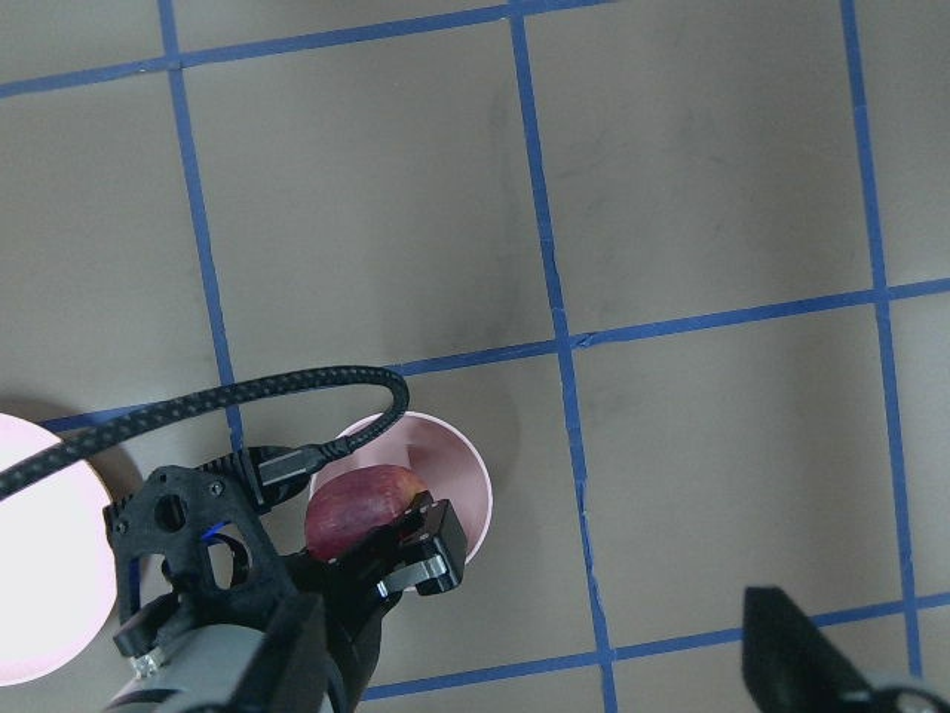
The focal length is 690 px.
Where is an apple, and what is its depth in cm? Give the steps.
Location: (364, 498)
Edges: (306, 536), (409, 470)
Span in pixels = √((409 - 306)² + (536 - 470)²) = 122 px
Physical span ≈ 7.0 cm
Distance from the camera = focal length · physical span / span in pixels = 690 · 7.0 / 122 = 39.6 cm
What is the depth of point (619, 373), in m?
0.51
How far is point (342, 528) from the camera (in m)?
0.37
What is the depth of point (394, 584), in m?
0.32
